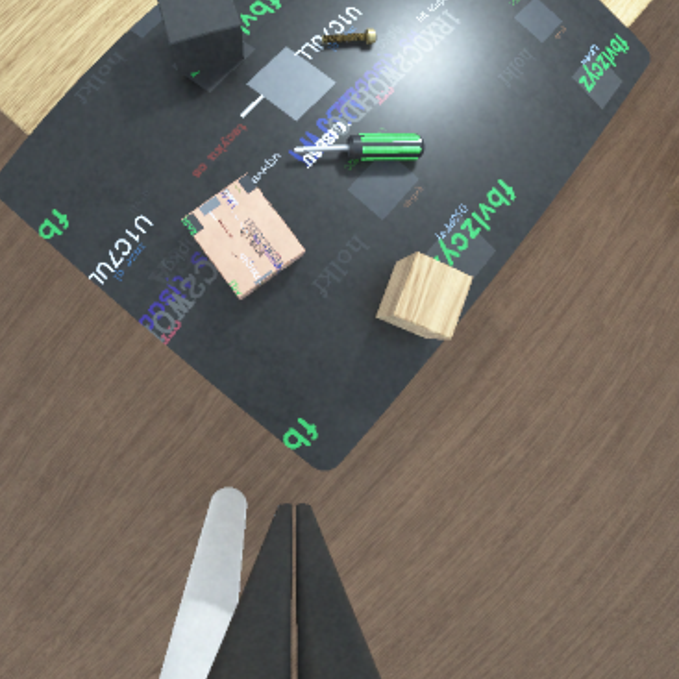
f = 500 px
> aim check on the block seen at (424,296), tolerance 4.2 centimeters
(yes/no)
no
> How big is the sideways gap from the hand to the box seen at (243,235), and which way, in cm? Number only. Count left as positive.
+4.0
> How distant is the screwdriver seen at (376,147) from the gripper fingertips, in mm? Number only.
340
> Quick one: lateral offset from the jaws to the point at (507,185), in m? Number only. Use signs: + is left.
-0.198
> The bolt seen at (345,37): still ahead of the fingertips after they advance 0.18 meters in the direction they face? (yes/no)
yes
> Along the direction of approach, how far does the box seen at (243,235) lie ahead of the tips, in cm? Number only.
26.4
